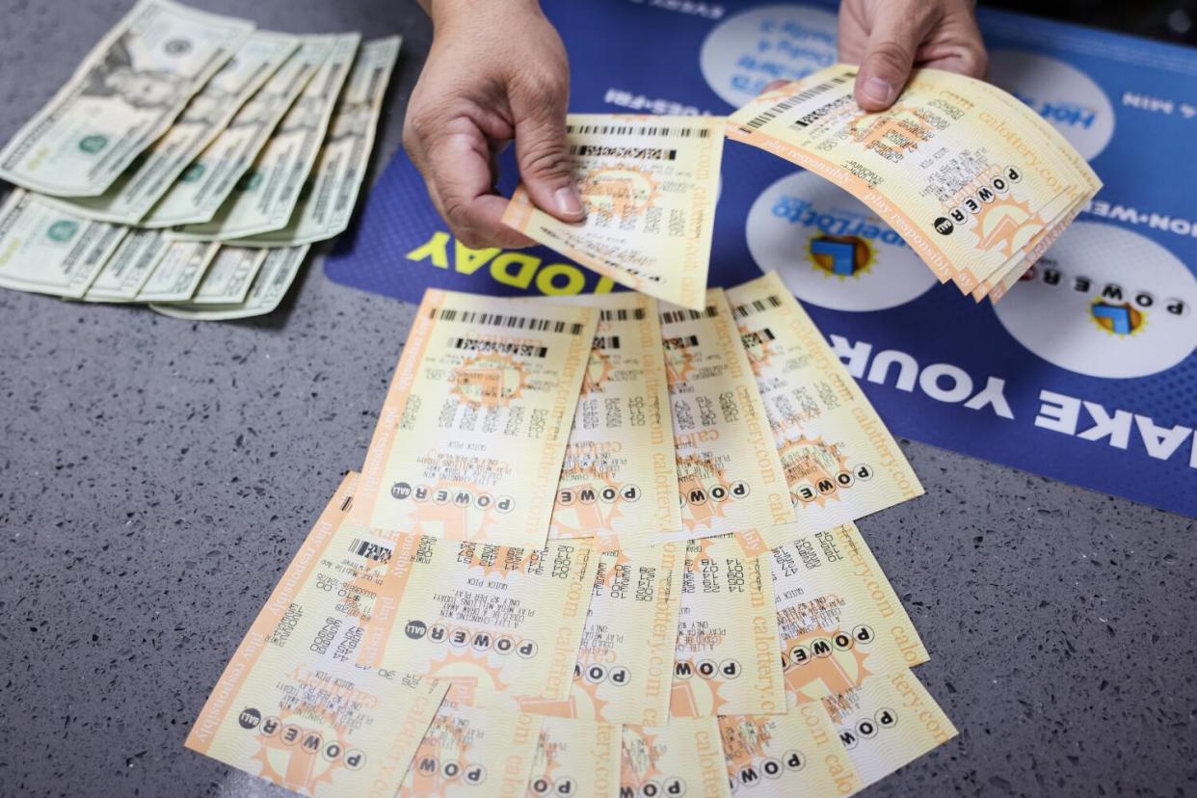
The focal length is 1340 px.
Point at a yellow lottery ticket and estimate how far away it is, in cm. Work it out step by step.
Position in the image: (921, 162)
Edges: (753, 100), (1054, 212)
Size in the image = sqrt((1054 - 753)^2 + (212 - 100)^2) = 321 px
True size: about 12.0 cm
Distance from the camera = focal length * true size / size in the image = 1340 * 12.0 / 321 = 50.1 cm
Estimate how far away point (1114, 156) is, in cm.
61.0
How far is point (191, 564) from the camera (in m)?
0.51
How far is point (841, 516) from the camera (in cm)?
50.4
